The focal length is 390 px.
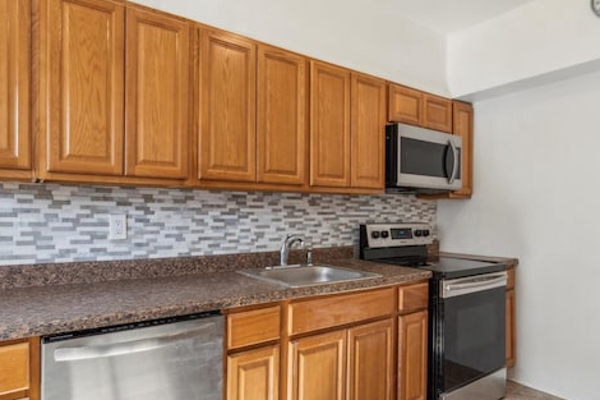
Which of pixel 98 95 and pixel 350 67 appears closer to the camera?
pixel 98 95

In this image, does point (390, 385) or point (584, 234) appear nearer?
point (390, 385)

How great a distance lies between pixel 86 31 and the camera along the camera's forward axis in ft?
4.86

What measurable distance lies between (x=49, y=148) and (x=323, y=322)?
4.58ft

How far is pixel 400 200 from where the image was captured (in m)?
3.29

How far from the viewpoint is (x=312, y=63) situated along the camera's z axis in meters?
2.23

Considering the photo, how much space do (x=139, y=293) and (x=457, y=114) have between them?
278cm

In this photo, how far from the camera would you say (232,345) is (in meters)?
1.53

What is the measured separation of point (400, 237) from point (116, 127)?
220 cm

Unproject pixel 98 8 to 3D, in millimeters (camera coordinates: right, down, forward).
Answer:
(-818, -777, 1513)

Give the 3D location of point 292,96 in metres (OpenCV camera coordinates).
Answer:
(-0.05, -0.56, 2.14)

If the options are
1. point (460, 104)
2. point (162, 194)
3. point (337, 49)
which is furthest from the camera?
point (460, 104)

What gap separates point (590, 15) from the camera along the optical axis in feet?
8.49

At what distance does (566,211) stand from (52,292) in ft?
10.4

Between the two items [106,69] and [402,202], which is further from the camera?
[402,202]

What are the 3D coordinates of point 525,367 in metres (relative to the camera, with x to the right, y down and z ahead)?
(1.65, 1.24, 3.04)

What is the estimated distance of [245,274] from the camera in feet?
6.76

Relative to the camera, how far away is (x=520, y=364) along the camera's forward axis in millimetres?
3066

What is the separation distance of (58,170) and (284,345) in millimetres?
1189

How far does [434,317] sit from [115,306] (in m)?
1.82

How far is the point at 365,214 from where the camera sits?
9.85 ft

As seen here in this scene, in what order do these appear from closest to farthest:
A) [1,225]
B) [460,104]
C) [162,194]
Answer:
[1,225]
[162,194]
[460,104]

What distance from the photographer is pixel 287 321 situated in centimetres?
171
